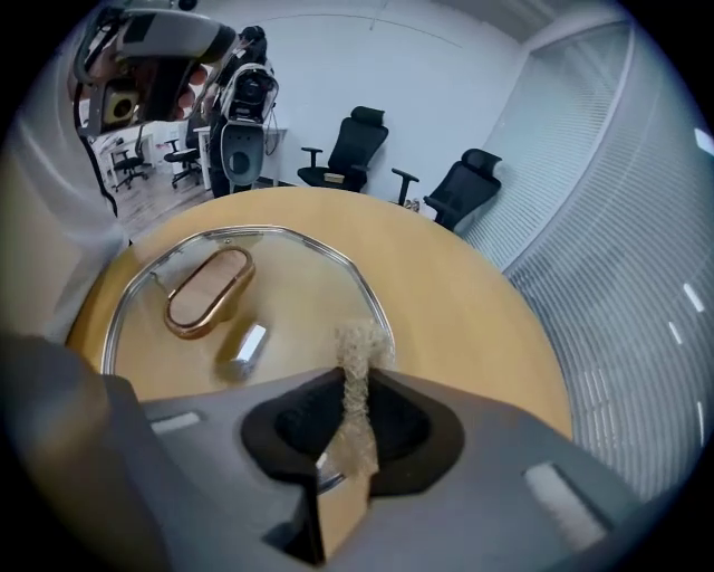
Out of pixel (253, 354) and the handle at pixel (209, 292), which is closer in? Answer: the handle at pixel (209, 292)
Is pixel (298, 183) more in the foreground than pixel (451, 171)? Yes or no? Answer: no
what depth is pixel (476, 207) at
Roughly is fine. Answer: 36 inches
